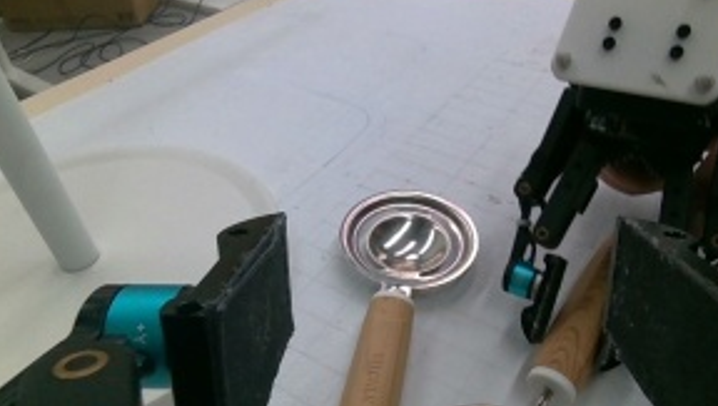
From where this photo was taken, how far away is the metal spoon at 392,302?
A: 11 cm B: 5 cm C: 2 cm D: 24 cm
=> D: 24 cm
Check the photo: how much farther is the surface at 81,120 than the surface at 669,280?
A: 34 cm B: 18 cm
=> A: 34 cm
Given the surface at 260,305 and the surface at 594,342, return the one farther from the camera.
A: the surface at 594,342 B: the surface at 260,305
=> A: the surface at 594,342
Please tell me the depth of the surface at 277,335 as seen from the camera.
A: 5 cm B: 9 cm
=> B: 9 cm
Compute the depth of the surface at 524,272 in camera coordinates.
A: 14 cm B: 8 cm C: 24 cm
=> C: 24 cm
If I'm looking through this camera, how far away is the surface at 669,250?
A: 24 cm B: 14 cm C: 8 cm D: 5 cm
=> C: 8 cm
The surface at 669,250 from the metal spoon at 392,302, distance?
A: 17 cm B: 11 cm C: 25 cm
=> A: 17 cm
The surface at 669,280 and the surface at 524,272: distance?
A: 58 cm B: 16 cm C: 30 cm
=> B: 16 cm
